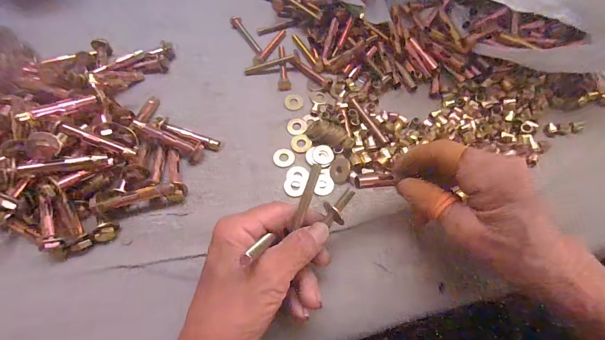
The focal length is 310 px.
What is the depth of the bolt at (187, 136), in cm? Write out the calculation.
Edges: (154, 121), (220, 148)
Real size ≈ 6.9 cm
Size in the image = √((220 - 154)² + (148 - 121)²) = 71 px
Depth = focal length × real size / size in the image = 310 × 6.9 / 71 = 30.1 cm
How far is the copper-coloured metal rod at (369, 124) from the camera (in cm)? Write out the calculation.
Edges: (351, 97), (385, 144)
Real size ≈ 5.8 cm
Size in the image = √((385 - 351)² + (144 - 97)²) = 58 px
Depth = focal length × real size / size in the image = 310 × 5.8 / 58 = 31.0 cm
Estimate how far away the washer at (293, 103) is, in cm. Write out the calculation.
Edges: (283, 102), (303, 102)
Real size ≈ 2.1 cm
Size in the image = 303 - 283 = 20 px
Depth = focal length × real size / size in the image = 310 × 2.1 / 20 = 32.5 cm
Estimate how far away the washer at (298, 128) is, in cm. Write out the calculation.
Edges: (286, 126), (307, 126)
Real size ≈ 2.1 cm
Size in the image = 307 - 286 = 21 px
Depth = focal length × real size / size in the image = 310 × 2.1 / 21 = 31.0 cm
